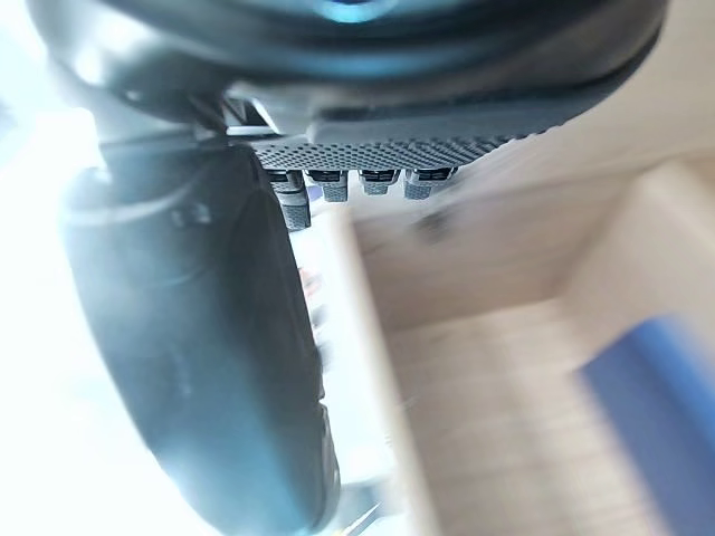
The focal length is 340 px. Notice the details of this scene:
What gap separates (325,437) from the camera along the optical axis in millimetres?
85

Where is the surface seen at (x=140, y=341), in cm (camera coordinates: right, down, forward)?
(-3.6, 1.1, 5.4)

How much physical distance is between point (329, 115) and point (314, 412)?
0.207 feet

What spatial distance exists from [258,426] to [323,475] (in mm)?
29

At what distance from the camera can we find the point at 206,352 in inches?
2.24

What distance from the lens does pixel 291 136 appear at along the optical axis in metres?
0.061

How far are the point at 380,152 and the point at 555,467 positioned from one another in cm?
60.7

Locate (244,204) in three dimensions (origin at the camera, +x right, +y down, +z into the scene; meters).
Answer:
(-0.020, -0.011, 0.056)

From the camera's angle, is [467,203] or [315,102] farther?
[467,203]

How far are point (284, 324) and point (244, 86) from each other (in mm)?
42

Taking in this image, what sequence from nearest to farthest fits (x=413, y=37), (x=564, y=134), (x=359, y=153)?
1. (x=413, y=37)
2. (x=359, y=153)
3. (x=564, y=134)

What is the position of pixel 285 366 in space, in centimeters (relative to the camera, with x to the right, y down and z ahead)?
(-1.6, 2.0, 6.9)

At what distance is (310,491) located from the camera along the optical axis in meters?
0.080

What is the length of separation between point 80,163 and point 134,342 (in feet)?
0.090

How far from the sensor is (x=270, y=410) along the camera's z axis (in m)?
0.068

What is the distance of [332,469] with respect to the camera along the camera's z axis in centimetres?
9.1

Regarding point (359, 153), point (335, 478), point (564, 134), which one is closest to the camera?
point (359, 153)

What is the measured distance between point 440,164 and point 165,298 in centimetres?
6.5

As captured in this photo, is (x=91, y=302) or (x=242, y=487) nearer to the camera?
(x=91, y=302)

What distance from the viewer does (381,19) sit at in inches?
1.60

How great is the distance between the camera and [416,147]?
7.0 centimetres

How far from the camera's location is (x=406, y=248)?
1.423ft
